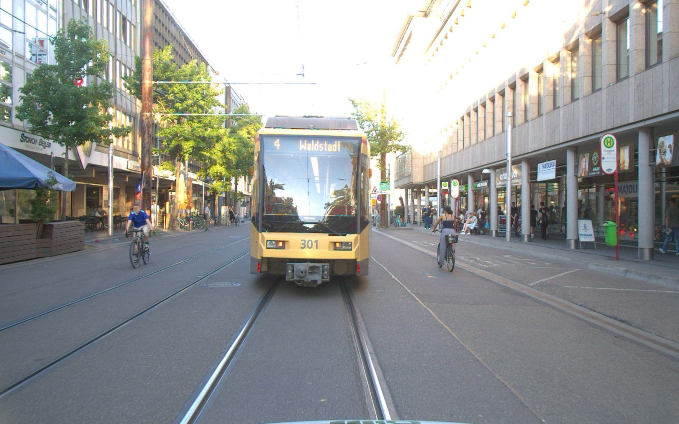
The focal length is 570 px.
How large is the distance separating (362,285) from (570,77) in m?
14.9

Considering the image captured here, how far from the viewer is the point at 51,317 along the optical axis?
27.4ft

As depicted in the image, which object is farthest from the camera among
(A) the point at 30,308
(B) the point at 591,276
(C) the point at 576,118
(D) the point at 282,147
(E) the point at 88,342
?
(C) the point at 576,118

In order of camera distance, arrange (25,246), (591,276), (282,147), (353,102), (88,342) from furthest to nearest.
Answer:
(353,102) > (25,246) > (591,276) > (282,147) > (88,342)

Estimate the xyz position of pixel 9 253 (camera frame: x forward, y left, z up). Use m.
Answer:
(15.15, 8.90, -1.13)

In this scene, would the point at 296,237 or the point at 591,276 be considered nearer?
the point at 296,237

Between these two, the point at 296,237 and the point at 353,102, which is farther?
the point at 353,102

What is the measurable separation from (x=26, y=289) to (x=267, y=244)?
5.04 metres

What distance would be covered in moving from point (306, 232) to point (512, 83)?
21.4 m

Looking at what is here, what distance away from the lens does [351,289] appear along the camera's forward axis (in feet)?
36.6

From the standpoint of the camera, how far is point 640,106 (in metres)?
16.9

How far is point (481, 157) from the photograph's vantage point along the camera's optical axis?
1324 inches

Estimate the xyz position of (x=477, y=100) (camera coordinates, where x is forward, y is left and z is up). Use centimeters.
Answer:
(3445, -802, 623)

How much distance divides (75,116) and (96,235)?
9.45 m

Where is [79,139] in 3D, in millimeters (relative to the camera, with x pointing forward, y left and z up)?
(21114, 9806, 2430)

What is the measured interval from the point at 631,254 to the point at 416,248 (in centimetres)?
873

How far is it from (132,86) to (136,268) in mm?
22993

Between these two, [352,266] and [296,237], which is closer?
[296,237]

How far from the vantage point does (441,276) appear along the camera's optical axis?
14.1 metres

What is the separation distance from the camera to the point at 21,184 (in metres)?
16.2

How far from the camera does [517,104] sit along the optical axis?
27498 mm

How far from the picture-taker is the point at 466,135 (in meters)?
37.6

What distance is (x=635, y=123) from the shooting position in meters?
17.2
